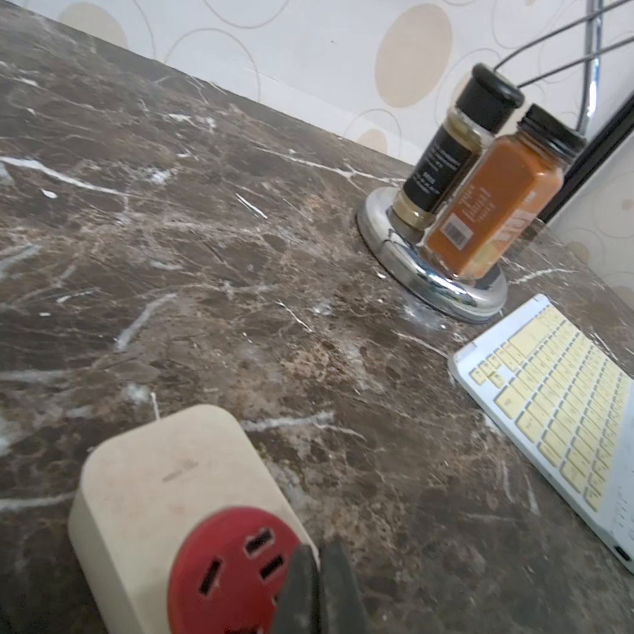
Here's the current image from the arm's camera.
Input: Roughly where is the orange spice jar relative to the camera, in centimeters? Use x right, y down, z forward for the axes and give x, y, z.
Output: (12.5, -8.9, 25.9)
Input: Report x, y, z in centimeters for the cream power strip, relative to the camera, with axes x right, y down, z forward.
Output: (-3.5, 3.3, 10.7)
